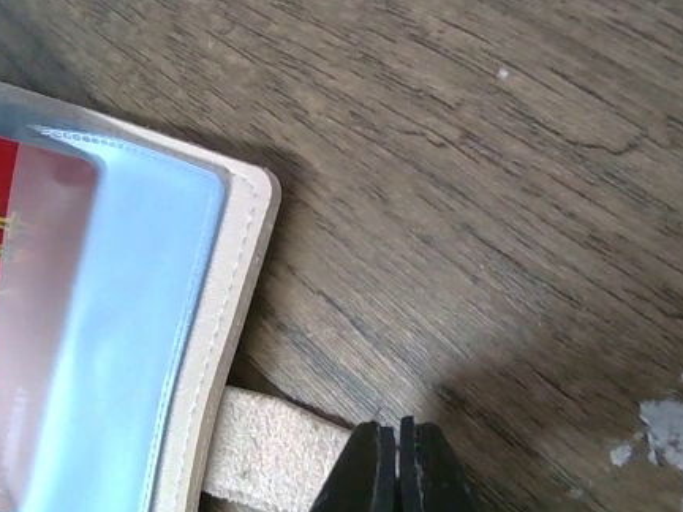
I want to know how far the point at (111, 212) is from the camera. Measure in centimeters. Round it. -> Close to 13 centimeters.
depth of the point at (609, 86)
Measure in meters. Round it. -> The point at (609, 86) sits about 0.09 meters away.
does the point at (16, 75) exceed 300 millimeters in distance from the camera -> No
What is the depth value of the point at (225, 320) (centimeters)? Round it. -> About 11 centimeters from the camera.
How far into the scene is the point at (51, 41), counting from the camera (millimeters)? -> Maybe 146 millimeters.
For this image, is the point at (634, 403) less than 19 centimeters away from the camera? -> Yes
